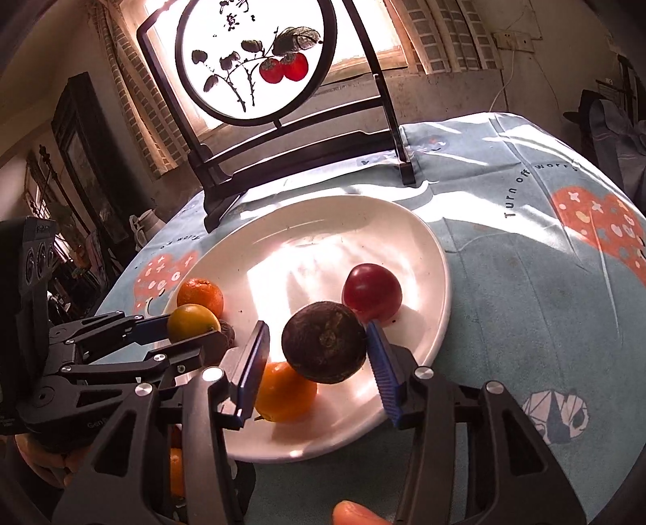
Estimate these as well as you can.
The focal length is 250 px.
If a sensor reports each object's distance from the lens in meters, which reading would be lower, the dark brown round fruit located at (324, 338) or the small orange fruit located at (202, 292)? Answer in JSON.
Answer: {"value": "the dark brown round fruit"}
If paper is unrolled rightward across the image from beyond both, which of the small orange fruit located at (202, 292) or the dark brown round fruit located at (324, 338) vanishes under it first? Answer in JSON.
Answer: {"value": "the small orange fruit"}
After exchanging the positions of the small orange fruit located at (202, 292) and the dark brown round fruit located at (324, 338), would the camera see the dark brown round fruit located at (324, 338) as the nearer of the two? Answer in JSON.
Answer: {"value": "no"}
